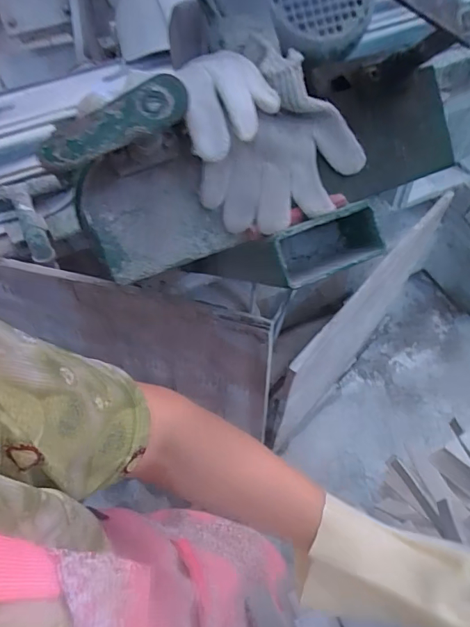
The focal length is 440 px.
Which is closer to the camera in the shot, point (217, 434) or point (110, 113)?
point (110, 113)

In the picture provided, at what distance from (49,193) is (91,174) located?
1.681ft

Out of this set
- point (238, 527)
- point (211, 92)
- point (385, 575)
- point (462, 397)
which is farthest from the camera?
point (462, 397)

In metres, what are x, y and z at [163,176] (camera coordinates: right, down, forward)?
(-0.061, -0.117, 0.375)

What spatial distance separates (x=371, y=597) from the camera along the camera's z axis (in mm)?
294

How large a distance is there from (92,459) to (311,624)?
0.787ft

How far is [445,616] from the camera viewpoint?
0.880 feet

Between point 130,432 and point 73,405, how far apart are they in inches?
2.03

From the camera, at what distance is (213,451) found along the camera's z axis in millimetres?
322

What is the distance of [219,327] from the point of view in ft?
2.050

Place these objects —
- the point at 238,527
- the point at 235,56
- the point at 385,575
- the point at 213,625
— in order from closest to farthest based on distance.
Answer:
the point at 385,575
the point at 235,56
the point at 213,625
the point at 238,527

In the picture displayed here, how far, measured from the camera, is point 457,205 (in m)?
1.341

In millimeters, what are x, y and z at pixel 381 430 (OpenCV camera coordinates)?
(430, 344, 1289)

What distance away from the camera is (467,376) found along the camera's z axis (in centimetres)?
134.8

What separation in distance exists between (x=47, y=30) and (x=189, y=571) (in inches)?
46.35

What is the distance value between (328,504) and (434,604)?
0.277ft

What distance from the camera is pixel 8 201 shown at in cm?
76.6

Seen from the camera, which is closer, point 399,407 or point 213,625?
point 213,625

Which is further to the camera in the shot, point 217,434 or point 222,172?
point 222,172

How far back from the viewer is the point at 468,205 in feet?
4.255

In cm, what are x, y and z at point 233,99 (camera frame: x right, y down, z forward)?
(-0.1, -15.9, 32.6)

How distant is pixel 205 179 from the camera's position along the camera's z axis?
37.9 cm

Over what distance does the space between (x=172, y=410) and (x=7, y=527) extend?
0.517 feet
